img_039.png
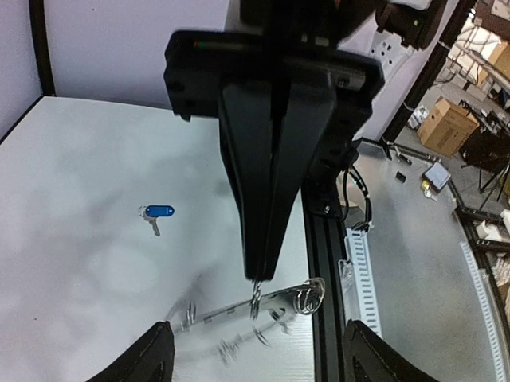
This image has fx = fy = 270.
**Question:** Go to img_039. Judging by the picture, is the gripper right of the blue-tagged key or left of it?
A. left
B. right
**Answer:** B

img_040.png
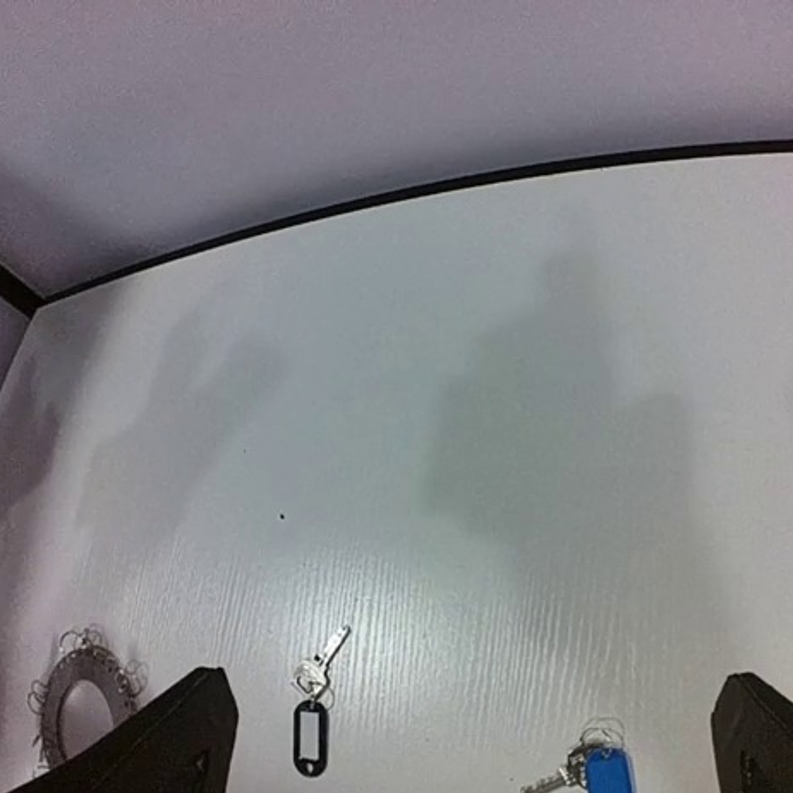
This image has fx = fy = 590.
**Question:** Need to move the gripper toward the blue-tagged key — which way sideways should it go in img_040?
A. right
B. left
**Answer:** A

